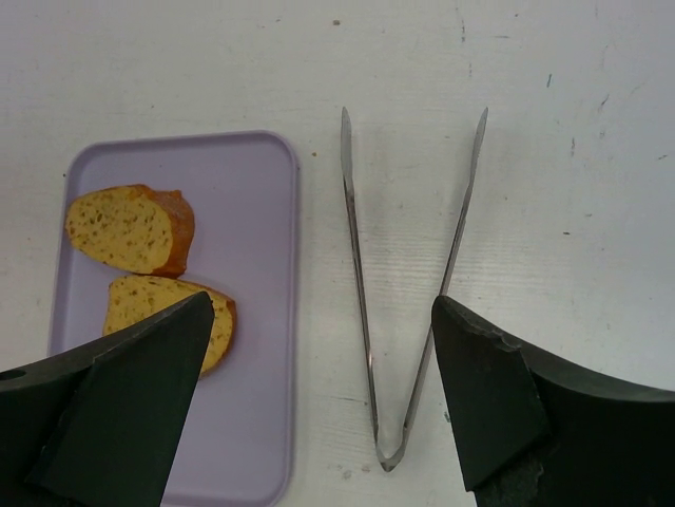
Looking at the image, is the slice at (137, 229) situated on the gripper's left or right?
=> Left
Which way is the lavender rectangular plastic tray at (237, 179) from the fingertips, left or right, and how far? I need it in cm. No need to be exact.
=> Left by 8 cm
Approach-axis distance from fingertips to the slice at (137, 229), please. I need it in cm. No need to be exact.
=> 16 cm
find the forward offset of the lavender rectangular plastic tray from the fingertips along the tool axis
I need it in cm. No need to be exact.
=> 20 cm
